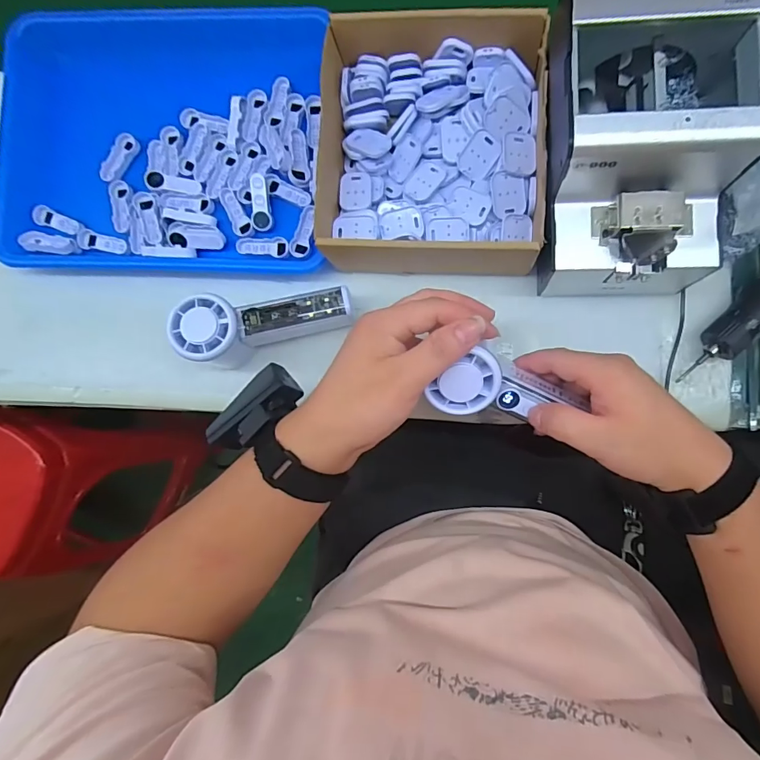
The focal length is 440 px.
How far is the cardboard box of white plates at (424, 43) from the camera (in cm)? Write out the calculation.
Endpoints: (431, 10), (431, 273)
Real size ≈ 23.3 cm
Size in the image = 273 − 10 = 263 px
Depth = focal length × real size ÷ size in the image = 440 × 23.3 ÷ 263 = 39.0 cm
